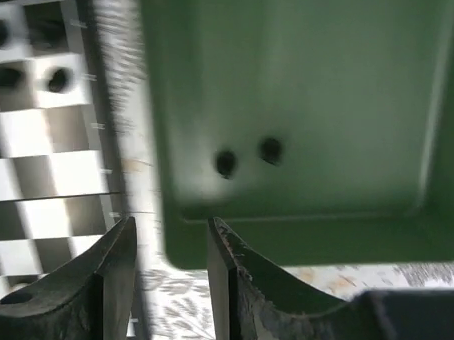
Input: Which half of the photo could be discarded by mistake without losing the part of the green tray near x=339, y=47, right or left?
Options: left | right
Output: left
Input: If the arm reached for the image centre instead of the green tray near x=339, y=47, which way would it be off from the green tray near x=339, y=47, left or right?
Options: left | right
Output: left
